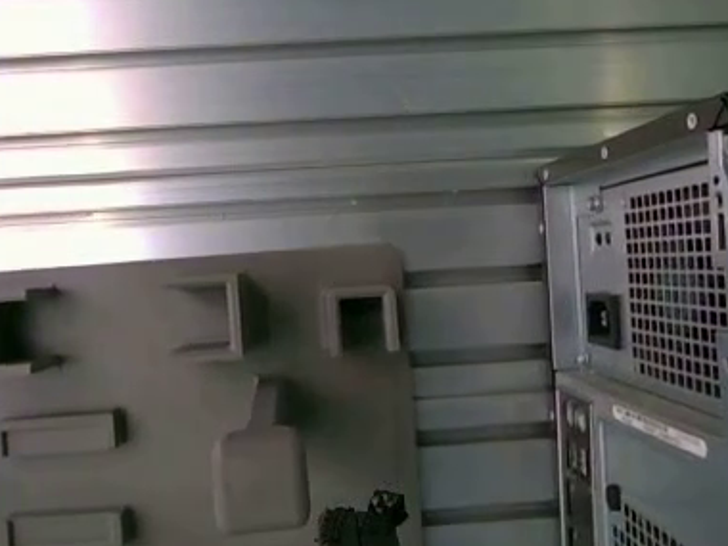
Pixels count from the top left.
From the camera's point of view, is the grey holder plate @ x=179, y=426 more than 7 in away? yes
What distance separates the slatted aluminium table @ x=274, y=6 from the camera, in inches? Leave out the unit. 14.9
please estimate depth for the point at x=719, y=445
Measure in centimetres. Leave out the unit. 23.7
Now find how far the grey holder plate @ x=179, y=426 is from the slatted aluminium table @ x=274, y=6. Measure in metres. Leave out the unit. 0.214
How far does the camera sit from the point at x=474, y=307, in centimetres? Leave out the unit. 38.8
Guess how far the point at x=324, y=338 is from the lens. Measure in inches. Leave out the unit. 14.2
